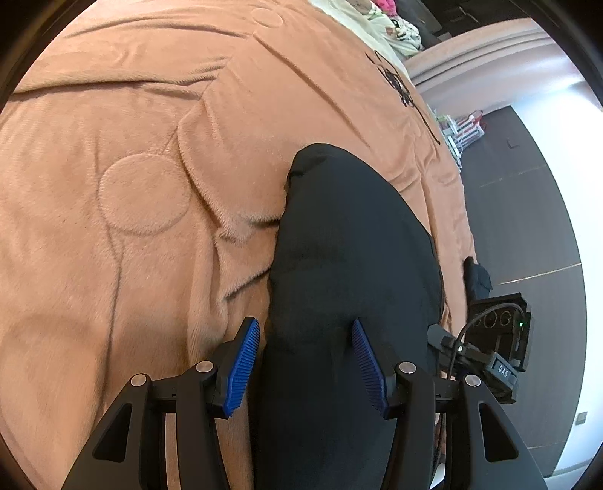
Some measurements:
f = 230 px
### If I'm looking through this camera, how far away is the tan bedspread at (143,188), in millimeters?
89 millimeters.

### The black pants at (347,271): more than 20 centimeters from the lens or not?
No.

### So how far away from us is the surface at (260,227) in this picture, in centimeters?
12.6 centimeters.

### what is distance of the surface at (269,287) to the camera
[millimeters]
121 millimeters.

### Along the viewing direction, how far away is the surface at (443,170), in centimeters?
47.5 centimeters.

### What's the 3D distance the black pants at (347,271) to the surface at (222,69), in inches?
7.5 inches.

